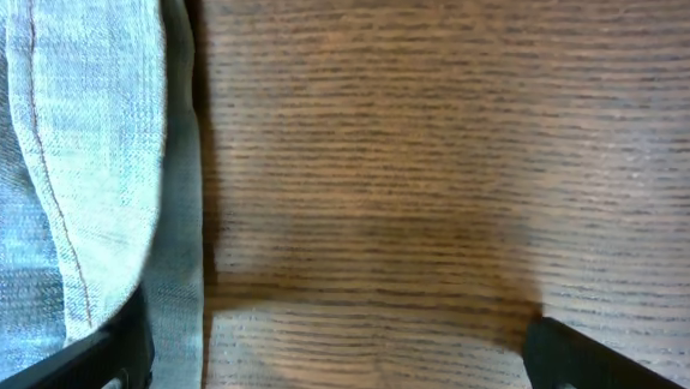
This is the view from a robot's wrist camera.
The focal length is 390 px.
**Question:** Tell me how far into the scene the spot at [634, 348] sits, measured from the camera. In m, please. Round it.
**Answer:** 0.10 m

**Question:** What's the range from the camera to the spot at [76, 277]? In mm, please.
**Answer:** 99 mm

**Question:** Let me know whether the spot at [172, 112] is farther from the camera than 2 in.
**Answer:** Yes

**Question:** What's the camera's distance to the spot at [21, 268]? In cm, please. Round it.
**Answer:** 10 cm

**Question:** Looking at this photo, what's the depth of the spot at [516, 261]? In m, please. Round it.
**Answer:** 0.09 m

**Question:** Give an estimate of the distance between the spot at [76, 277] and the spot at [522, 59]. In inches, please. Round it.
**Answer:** 5 in

